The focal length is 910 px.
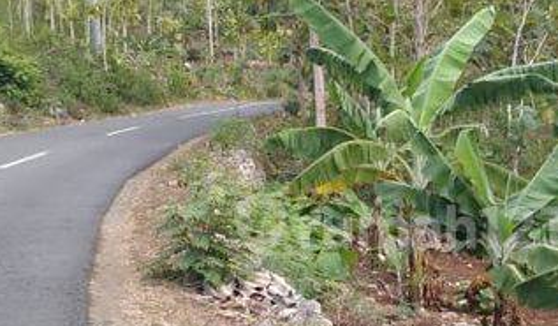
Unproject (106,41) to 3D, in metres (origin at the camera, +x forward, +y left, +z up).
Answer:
(34.35, 6.10, 4.32)

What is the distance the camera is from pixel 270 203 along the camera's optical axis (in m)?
10.4

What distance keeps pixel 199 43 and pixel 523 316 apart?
115 feet

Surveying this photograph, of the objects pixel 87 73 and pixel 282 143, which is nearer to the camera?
pixel 282 143

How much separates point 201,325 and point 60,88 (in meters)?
20.3

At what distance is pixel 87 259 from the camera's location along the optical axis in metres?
9.11

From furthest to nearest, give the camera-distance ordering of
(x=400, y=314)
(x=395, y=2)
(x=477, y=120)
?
(x=477, y=120)
(x=395, y=2)
(x=400, y=314)

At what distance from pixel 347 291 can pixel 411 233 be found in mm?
1130

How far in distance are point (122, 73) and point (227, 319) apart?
2332 cm

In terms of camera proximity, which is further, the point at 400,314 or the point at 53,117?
the point at 53,117

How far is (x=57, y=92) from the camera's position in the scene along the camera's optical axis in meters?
26.1

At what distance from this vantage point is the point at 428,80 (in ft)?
30.2

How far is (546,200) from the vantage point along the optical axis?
8476 mm

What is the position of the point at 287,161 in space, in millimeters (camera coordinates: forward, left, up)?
(16985, -175, 26)

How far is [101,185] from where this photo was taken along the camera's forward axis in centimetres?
1363

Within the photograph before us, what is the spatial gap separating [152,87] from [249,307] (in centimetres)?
2378

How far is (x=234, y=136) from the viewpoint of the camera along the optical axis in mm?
17879

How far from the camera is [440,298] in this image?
10.5 metres

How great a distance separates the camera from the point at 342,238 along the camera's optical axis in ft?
36.0

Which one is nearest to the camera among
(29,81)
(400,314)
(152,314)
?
(152,314)

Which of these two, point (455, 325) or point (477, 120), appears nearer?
point (455, 325)

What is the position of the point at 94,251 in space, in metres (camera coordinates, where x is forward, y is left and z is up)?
(9.53, 1.85, -0.90)

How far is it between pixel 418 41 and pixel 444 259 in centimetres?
344
